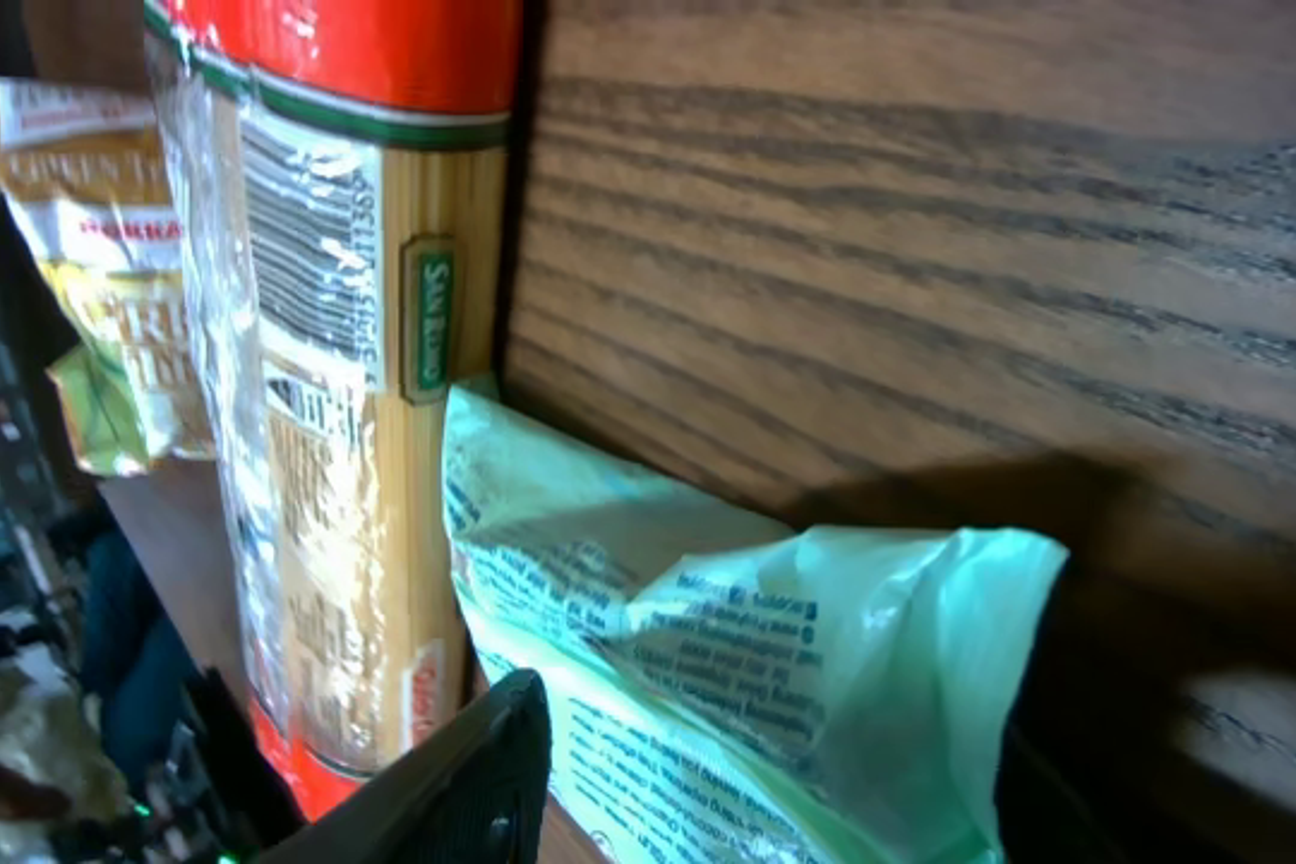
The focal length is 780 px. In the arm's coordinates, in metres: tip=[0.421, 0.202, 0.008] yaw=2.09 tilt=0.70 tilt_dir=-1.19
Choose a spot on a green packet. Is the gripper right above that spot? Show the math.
Green packet: at (783, 668)
Spot straight below the gripper: (749, 714)
Error right in the image ≈ 0.005 m
Error up in the image ≈ 0.010 m
Image right, in the arm's axes = (cos(yaw), sin(yaw)) = (cos(2.09), sin(2.09)) = (-0.496, 0.868)
Image up, in the arm's axes = (-sin(yaw), cos(yaw)) = (-0.868, -0.496)
Move = error right × image right + error up × image up = 0.005 × (-0.496, 0.868) + 0.010 × (-0.868, -0.496) = (-0.011, -0.001) m
New position = tip + move = (0.421, 0.202) + (-0.011, -0.001) = (0.410, 0.201) m
Distance to move = √((-0.011)² + (-0.001)²) = 0.011 m
Lined up (within 0.02 m)? 0.011 < 0.02, so yes
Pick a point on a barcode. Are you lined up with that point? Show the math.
Barcode: at (313, 171)
Spot straight below the gripper: (749, 714)
Error right in the image ≈ -0.077 m
Error up in the image ≈ 0.061 m
Image right, in the arm's axes = (cos(yaw), sin(yaw)) = (cos(2.09), sin(2.09)) = (-0.496, 0.868)
Image up, in the arm's axes = (-sin(yaw), cos(yaw)) = (-0.868, -0.496)
Move = error right × image right + error up × image up = -0.077 × (-0.496, 0.868) + 0.061 × (-0.868, -0.496) = (-0.015, -0.097) m
New position = tip + move = (0.421, 0.202) + (-0.015, -0.097) = (0.406, 0.105) m
Distance to move = √((-0.015)² + (-0.097)²) = 0.098 m
Lined up (within 0.02 m)? 0.098 ≥ 0.02, so no
